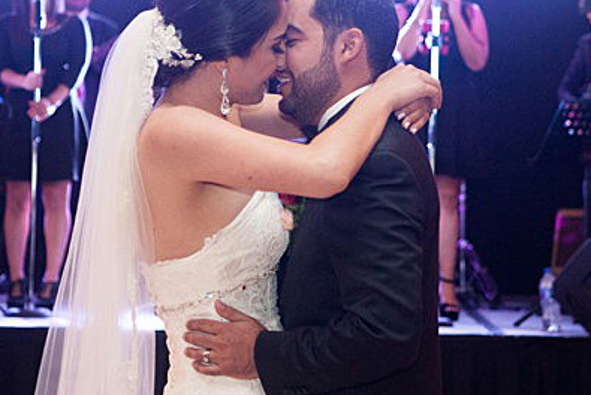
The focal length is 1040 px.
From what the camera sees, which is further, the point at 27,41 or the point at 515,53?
the point at 515,53

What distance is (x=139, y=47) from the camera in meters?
2.70

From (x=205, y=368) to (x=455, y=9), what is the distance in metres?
3.96

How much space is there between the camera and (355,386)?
2.39 m

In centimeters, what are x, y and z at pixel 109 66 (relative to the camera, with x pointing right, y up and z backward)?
(-51, 36, -283)

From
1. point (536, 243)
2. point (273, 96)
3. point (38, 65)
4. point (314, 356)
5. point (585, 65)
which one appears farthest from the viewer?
point (536, 243)

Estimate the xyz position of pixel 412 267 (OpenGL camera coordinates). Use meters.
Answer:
(0.25, -0.15, -2.28)

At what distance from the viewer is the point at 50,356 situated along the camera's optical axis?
3.23 meters

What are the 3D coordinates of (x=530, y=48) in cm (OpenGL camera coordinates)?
(191, 121, -845)

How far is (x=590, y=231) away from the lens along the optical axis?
20.5 ft

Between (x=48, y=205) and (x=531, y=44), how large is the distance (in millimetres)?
4337

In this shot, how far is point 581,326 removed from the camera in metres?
5.40

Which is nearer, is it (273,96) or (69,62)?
(273,96)

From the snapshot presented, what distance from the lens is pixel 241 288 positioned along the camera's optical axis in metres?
2.63

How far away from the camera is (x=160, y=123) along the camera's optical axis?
8.24 feet

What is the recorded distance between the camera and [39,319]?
17.4 feet

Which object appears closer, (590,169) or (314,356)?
(314,356)

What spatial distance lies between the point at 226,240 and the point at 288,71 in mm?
458

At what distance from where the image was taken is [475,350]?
4943 millimetres

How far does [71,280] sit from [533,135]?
6.06 m

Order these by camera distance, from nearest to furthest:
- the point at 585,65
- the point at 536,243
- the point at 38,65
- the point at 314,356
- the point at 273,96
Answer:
the point at 314,356
the point at 273,96
the point at 38,65
the point at 585,65
the point at 536,243

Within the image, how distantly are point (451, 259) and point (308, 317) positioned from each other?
11.5 feet

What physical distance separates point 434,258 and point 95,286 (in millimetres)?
966
